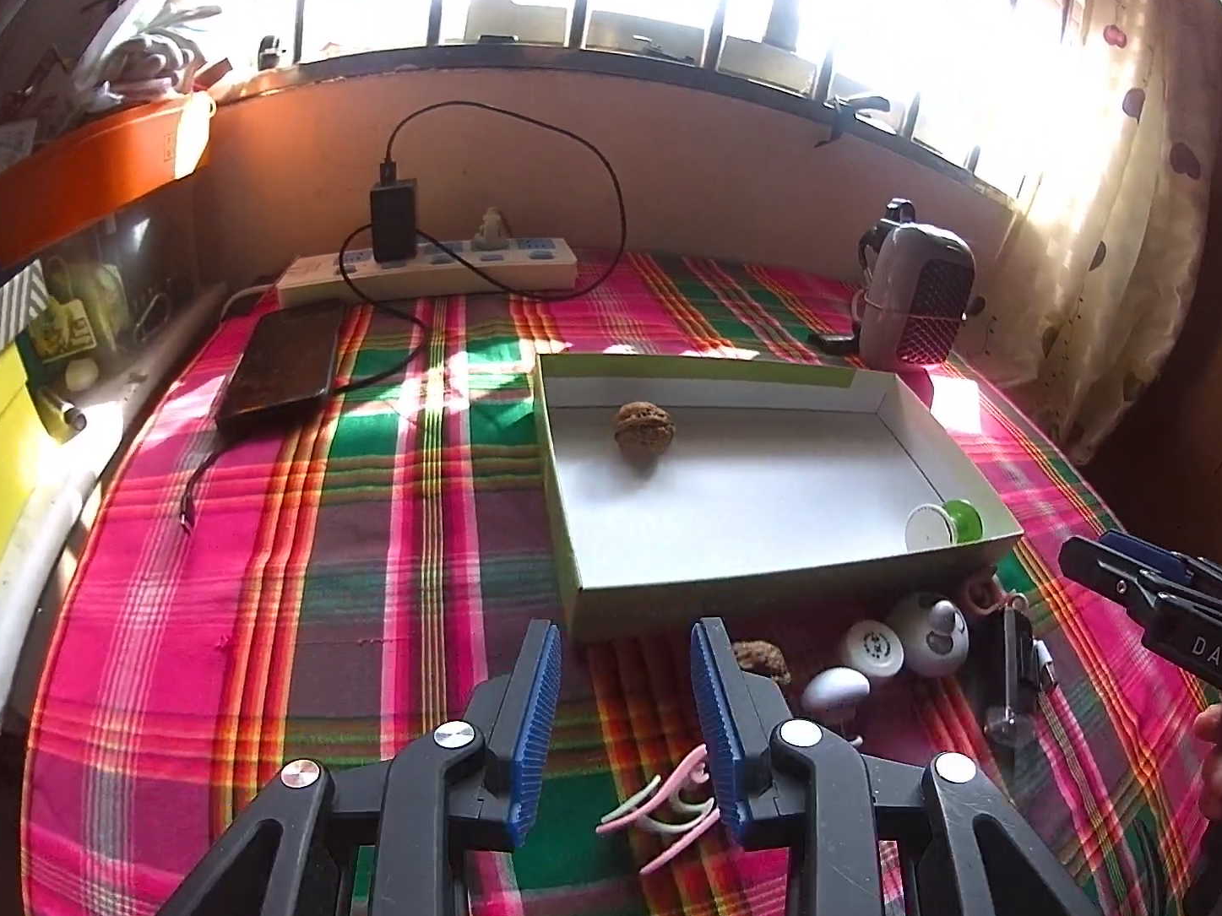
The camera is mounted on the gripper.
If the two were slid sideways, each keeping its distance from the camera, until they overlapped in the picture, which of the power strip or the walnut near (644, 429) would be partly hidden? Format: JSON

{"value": "the power strip"}

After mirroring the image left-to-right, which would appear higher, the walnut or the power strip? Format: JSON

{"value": "the power strip"}

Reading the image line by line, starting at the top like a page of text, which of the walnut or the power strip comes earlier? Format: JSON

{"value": "the power strip"}

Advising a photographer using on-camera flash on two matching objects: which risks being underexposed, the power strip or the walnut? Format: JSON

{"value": "the power strip"}

